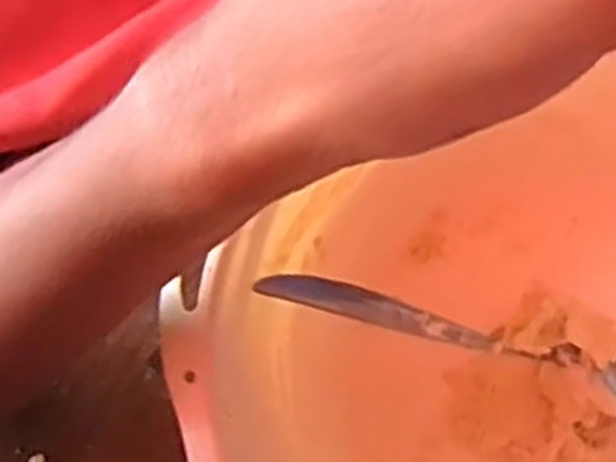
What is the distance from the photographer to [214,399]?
287mm

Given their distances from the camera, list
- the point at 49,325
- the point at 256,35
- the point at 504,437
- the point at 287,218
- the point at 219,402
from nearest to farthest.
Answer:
the point at 256,35 → the point at 49,325 → the point at 219,402 → the point at 287,218 → the point at 504,437

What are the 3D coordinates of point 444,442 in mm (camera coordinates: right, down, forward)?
(53, 83, 371)

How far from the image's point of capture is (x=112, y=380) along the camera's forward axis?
0.380 meters

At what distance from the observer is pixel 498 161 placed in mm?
395

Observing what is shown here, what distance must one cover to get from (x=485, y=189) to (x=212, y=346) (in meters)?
0.155

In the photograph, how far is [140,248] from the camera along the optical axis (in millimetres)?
196

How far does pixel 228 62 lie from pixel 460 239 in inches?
9.98

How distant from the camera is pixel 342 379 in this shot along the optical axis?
1.223 feet

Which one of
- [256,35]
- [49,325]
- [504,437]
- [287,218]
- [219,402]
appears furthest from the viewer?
[504,437]

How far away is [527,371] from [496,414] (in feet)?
0.067

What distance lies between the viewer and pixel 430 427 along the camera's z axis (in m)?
0.373

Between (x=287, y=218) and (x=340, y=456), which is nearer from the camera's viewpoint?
(x=287, y=218)

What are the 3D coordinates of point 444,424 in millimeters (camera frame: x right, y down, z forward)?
(53, 76, 372)

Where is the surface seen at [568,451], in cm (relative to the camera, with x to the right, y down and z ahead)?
(9.7, 8.2, 35.2)

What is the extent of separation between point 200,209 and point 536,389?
226 mm

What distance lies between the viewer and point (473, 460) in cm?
36.7

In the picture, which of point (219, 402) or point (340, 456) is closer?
point (219, 402)

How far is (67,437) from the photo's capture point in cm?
37.8

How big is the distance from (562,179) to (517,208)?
0.072 ft

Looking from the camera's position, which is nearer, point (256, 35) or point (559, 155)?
point (256, 35)

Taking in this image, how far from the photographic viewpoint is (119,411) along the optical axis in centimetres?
37.8

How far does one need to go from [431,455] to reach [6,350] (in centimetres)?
18.6
